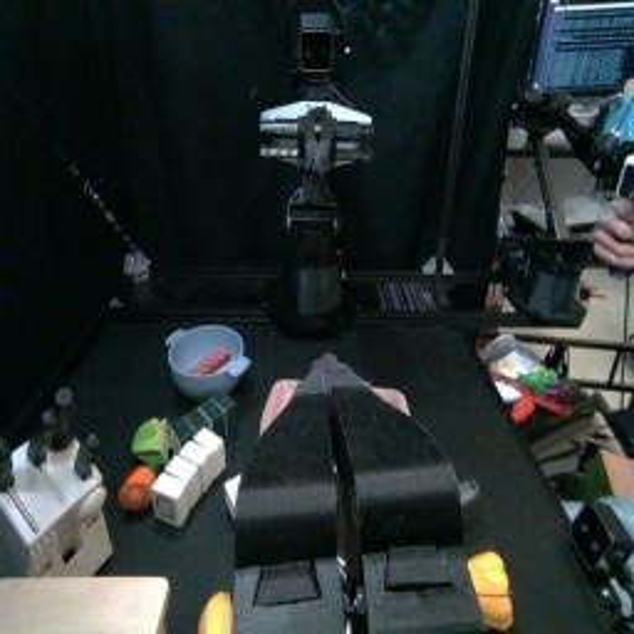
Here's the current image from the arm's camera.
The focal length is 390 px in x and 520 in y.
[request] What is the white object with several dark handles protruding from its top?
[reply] It is a knife block.
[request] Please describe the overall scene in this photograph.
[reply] A black work surface backed by dark curtains holds a number of small objects, including a bowl, a knife block and several colourful toy-like items. A dark two-jawed gripper extends into the view from the bottom, and a robotic arm stands at the far side of the surface. To the right, beyond the work surface, a person's hand, a screen and a container of assorted items are visible.
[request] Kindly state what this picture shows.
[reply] The picture shows a robot gripper over a black table on which kitchen-themed items are arranged, with another robotic arm standing at the back.
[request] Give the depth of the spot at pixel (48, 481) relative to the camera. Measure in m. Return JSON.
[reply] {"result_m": 0.336}
